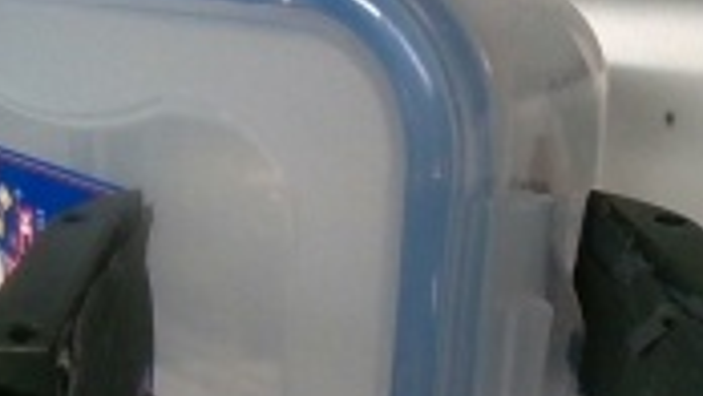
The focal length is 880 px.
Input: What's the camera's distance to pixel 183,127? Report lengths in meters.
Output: about 0.096 m
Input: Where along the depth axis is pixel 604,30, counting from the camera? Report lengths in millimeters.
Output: about 170 mm
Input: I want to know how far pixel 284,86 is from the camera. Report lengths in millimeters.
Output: about 86 mm
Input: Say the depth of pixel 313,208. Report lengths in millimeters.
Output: about 86 mm
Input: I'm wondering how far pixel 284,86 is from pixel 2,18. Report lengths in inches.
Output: about 2.5 in
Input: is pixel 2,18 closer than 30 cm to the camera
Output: yes
